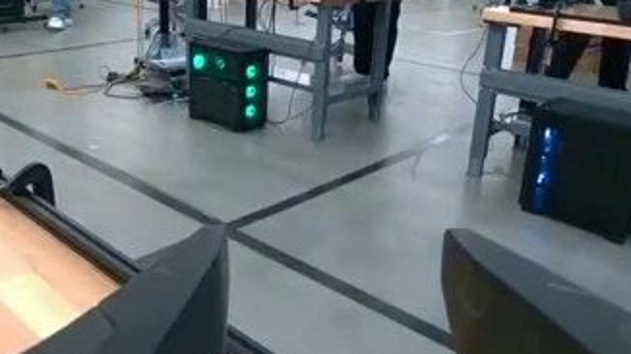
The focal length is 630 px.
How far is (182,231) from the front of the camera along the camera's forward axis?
8.303ft

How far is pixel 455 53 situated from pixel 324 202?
304.2 cm

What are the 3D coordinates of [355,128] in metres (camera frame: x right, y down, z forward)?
(0.235, -0.297, 3.863)

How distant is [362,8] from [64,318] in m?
3.592

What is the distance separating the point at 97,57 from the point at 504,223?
3603 millimetres

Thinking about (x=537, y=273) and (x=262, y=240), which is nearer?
(x=537, y=273)

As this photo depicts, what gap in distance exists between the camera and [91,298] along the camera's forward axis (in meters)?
0.583

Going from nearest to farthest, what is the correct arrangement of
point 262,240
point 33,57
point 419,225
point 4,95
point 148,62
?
point 262,240, point 419,225, point 4,95, point 148,62, point 33,57

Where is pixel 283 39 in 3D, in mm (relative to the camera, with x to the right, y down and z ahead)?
(-186, -781, 3548)

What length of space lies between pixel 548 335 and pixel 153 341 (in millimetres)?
44

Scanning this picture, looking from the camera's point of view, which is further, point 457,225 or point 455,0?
point 455,0

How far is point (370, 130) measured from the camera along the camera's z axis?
384.1 centimetres

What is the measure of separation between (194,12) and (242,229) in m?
2.211

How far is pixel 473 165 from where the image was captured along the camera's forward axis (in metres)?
3.263

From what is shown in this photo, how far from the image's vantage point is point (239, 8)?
4.452 m

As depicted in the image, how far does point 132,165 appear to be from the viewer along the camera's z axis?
10.170 ft

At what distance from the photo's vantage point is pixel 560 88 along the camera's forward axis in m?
2.825

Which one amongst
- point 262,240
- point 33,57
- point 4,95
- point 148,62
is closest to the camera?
point 262,240

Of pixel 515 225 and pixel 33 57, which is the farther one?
pixel 33 57

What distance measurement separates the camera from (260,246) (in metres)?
2.458

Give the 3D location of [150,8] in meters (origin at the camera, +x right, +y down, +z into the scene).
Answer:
(-1.383, -1.403, 5.104)

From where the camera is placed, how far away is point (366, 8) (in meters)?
3.903

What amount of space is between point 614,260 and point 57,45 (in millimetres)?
4562
